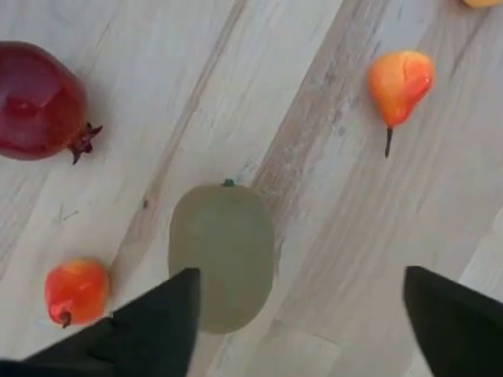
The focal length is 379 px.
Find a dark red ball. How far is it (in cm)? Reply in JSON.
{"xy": [18, 100], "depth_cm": 14.0}
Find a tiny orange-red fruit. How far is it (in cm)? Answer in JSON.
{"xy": [76, 291], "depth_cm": 17.5}
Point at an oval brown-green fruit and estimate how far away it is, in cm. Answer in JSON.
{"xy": [219, 253], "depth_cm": 15.8}
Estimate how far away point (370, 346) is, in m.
0.229
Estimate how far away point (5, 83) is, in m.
0.139
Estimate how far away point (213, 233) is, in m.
0.159
